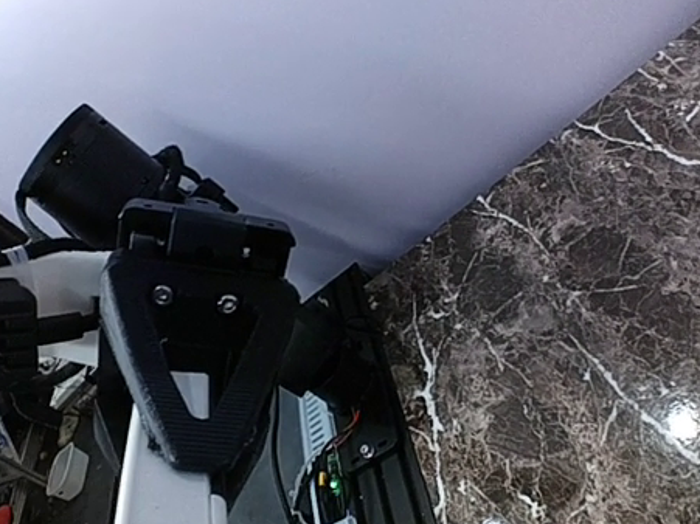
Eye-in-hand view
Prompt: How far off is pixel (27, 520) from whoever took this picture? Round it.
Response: about 99 in

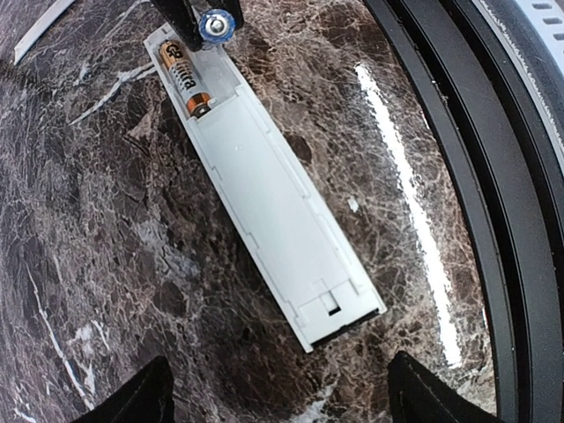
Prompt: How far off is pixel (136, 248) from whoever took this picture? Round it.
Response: about 5 in

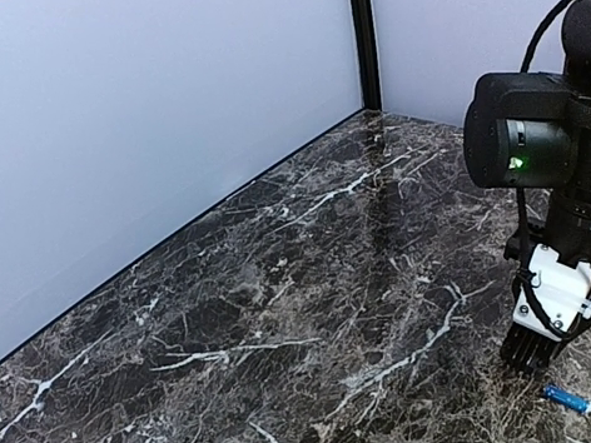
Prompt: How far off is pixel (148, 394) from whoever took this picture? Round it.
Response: about 15 in

